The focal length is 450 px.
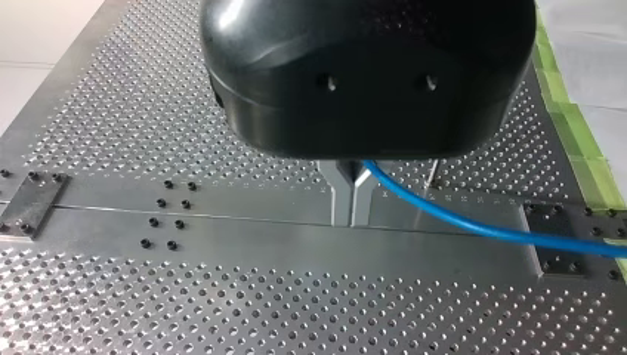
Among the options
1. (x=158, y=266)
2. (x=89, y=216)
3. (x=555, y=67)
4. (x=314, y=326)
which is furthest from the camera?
(x=555, y=67)

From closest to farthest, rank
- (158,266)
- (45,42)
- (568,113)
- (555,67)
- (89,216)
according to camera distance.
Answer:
(158,266), (89,216), (568,113), (555,67), (45,42)

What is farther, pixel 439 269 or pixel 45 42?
pixel 45 42

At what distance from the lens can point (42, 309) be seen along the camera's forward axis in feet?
1.512

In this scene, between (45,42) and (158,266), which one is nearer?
(158,266)

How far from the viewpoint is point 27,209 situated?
53.8 centimetres

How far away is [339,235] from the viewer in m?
0.530

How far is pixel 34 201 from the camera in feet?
1.789

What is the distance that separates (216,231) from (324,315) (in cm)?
16.4

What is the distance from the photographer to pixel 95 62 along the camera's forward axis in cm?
74.1

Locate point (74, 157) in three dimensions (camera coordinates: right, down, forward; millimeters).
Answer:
(-325, -45, 602)

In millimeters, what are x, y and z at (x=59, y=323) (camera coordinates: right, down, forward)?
(-260, 132, 453)

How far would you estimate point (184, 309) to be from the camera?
1.523 feet

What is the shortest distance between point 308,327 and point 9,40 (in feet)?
6.642

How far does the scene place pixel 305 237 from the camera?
0.527 m

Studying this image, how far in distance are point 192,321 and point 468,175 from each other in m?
0.387

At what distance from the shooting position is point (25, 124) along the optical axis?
640mm

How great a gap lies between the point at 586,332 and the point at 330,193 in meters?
0.315

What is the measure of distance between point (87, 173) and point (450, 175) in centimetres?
47.3

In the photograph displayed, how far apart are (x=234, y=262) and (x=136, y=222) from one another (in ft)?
0.436

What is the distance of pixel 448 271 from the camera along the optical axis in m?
0.502

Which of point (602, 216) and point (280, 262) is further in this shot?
point (602, 216)

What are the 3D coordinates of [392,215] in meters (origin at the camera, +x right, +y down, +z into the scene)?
(0.091, 0.029, 0.552)
